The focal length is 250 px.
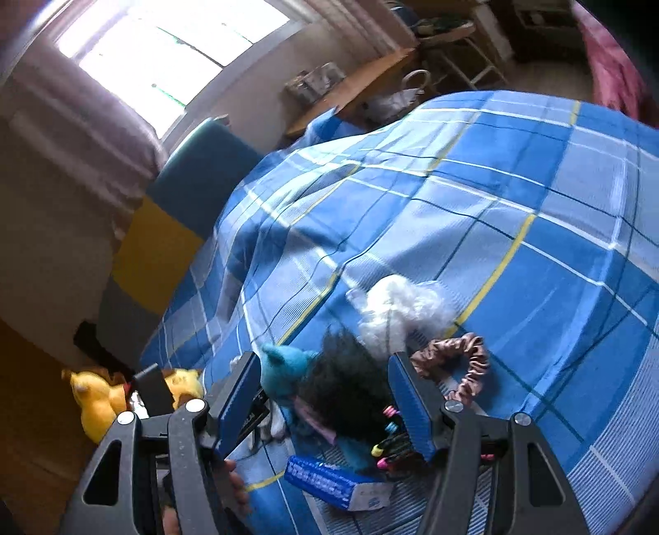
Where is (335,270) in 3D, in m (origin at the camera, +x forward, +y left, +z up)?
(0.317, -0.015, 0.021)

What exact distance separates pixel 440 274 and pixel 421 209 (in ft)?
0.308

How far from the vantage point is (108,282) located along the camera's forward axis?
0.782 meters

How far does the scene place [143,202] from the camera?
0.751 meters

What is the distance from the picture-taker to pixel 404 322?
0.620 ft

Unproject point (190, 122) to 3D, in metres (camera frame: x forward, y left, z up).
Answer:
(0.876, 0.623, 0.769)

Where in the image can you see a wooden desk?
[350,90]

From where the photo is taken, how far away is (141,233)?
2.519 feet

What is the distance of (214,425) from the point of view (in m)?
0.065

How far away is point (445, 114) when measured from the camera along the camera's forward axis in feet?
1.051

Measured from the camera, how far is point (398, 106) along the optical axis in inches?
26.90

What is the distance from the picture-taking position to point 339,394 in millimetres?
166

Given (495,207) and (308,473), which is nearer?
(308,473)

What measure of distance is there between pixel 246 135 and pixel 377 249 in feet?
3.480

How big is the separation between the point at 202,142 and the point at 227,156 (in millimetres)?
119

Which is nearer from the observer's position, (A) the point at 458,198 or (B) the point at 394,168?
(A) the point at 458,198

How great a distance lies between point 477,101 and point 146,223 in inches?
41.30

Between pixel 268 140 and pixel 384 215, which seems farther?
pixel 268 140
